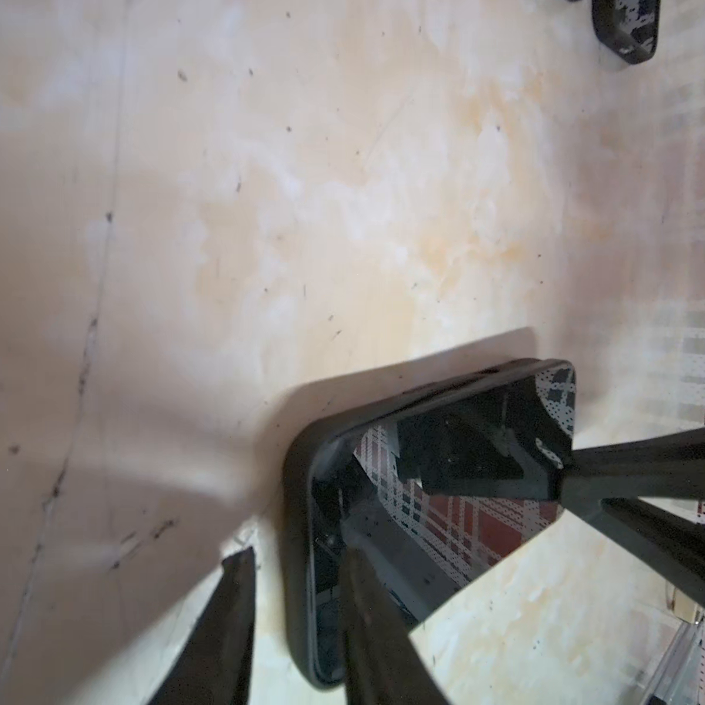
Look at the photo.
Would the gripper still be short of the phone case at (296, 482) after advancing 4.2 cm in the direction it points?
No

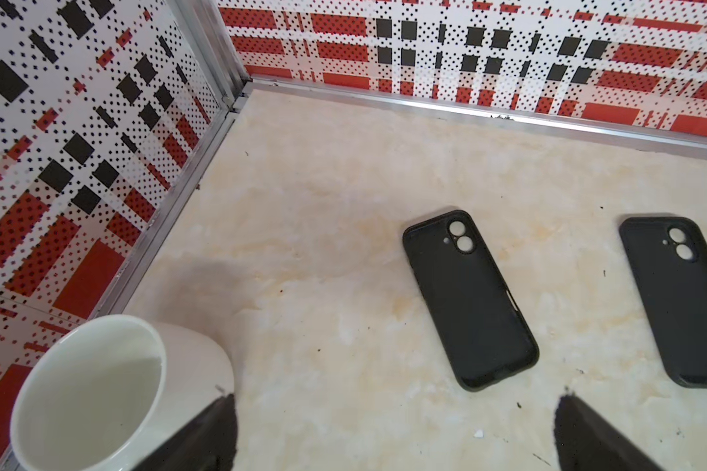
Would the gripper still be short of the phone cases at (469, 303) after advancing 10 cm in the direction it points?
Yes

